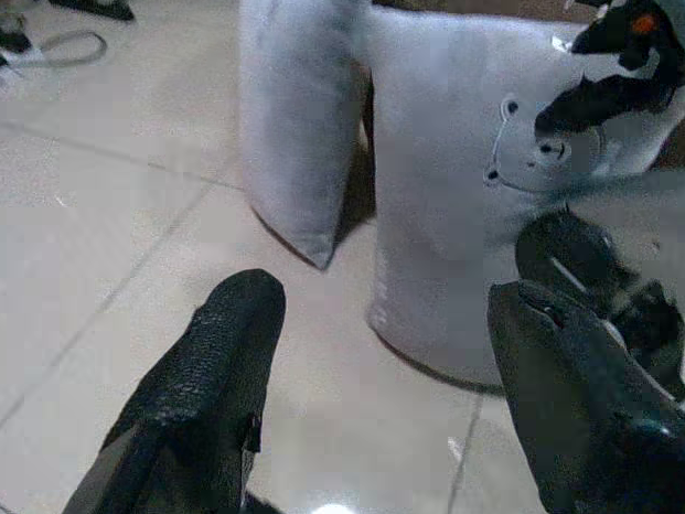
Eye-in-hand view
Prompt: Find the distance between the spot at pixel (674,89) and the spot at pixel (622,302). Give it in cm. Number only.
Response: 14.8

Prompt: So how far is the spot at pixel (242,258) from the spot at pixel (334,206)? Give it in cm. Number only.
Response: 19.2

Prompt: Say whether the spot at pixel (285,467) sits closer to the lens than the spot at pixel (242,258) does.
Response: Yes

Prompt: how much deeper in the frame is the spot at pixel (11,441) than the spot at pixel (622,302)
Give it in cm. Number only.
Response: 27.9

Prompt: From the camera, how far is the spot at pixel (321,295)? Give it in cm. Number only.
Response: 70.4

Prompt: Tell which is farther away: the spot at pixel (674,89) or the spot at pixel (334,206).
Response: spot at pixel (334,206)

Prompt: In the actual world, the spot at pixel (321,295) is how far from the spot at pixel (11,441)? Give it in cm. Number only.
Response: 46.4

